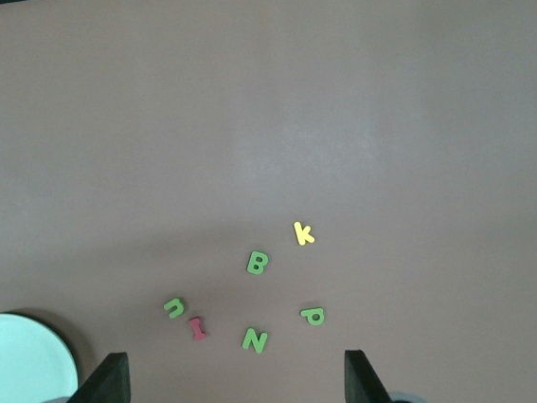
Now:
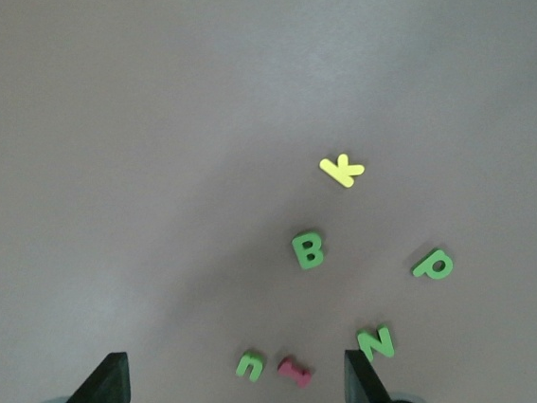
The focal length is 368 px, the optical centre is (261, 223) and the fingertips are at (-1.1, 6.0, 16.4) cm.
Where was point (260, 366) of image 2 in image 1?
[181, 311]
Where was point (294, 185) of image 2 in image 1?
[274, 224]
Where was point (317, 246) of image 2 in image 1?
[263, 263]
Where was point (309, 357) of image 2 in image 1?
[211, 325]
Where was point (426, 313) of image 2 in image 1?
[293, 340]
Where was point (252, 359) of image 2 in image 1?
[179, 304]
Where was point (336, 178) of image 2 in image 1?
[297, 236]
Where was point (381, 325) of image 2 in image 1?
[264, 331]
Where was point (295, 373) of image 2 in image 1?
[197, 328]
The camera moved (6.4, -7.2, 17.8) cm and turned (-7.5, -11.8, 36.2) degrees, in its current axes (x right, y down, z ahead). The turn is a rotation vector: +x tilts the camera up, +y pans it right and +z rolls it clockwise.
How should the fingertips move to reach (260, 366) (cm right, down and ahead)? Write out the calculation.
Same point in image 1: (181, 311)
Lens distortion: small
Corrected for the turn = (181, 311) rotated by (7.5, 11.8, -36.2) degrees = (305, 270)
Disparity in y = 270 - 366 = -96 px
Pixels from centre = 270 - 223 = 47 px
Depth = (focal length * move down - pixels from centre * move ahead) / disparity = (368 * (-7.2) - 47 * 17.8) / (-96) = (-2649.6 - 836.6) / (-96) = -3486.2 / (-96) = 36.3 cm
Right of the camera = (x - centre x) * depth / focal length = (260 - 261) * 36.3 / 368 = -0.1 cm
Down from the camera = (y - centre y) * depth / focal length = (366 - 223) * 36.3 / 368 = 14.1 cm
Offset = (right, down, depth) - fingertips = (-0.1, 14.1, 36.3) - (-1.1, 6.0, 16.4) = (1.0, 8.1, 19.9) cm
Is that point where the fingertips would close? no
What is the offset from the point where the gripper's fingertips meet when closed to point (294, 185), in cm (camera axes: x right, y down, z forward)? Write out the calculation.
Same point in image 1: (274, 224)
Lens distortion: small
Corrected for the turn = (274, 224) rotated by (7.5, 11.8, -36.2) degrees = (330, 146)
Disparity in y = 146 - 185 = -39 px
Pixels from centre = 146 - 223 = -77 px
Depth = (focal length * move down - pixels from centre * move ahead) / disparity = (368 * (-7.2) - (-77) * 17.8) / (-39) = (-2649.6 - (-1370.6)) / (-39) = -1279 / (-39) = 32.8 cm
Right of the camera = (x - centre x) * depth / focal length = (294 - 261) * 32.8 / 368 = 2.9 cm
Down from the camera = (y - centre y) * depth / focal length = (185 - 223) * 32.8 / 368 = -3.4 cm
Offset = (right, down, depth) - fingertips = (2.9, -3.4, 32.8) - (-1.1, 6.0, 16.4) = (4.0, -9.4, 16.4) cm
Is that point where the fingertips would close? no
